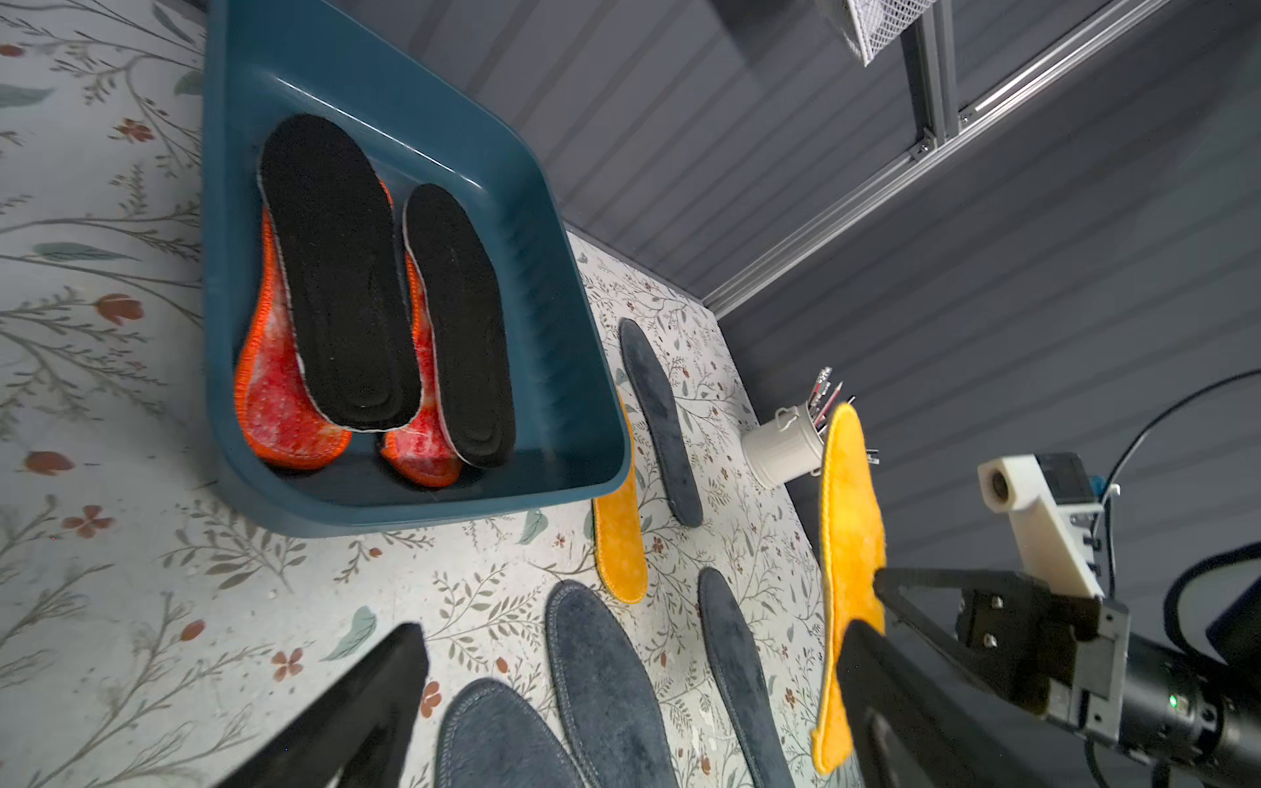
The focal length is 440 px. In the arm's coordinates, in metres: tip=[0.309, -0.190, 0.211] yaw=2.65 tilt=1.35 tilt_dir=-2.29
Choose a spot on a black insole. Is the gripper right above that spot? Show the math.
Black insole: pixel (326, 201)
Spot straight below the gripper: (314, 755)
Offset right in the image ≈ -0.126 m, after correcting for the viewing angle (in raw pixels, the point is right of the landing spot)
Offset up in the image ≈ 0.252 m
Image right, in the arm's axes = (cos(yaw), sin(yaw)) = (cos(2.65), sin(2.65)) = (-0.882, 0.472)
Image up, in the arm's axes = (-sin(yaw), cos(yaw)) = (-0.472, -0.882)
Move = offset right * image right + offset up * image up = -0.126 * (-0.882, 0.472) + 0.252 * (-0.472, -0.882) = (-0.008, -0.282) m
New position = tip + move = (0.309, -0.190) + (-0.008, -0.282) = (0.301, -0.472) m
Distance to move = sqrt((-0.008)^2 + (-0.282)^2) = 0.282 m
Lined up (within 0.02 m)? 0.282 >= 0.02, so no
